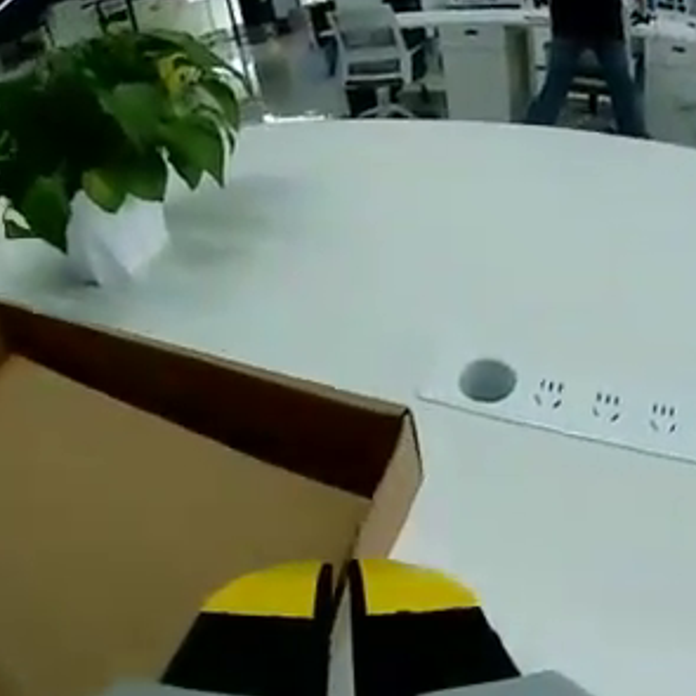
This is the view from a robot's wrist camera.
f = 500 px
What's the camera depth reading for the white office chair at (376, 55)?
Along the camera's viewing axis, the white office chair at (376, 55) is 272.2 centimeters out.
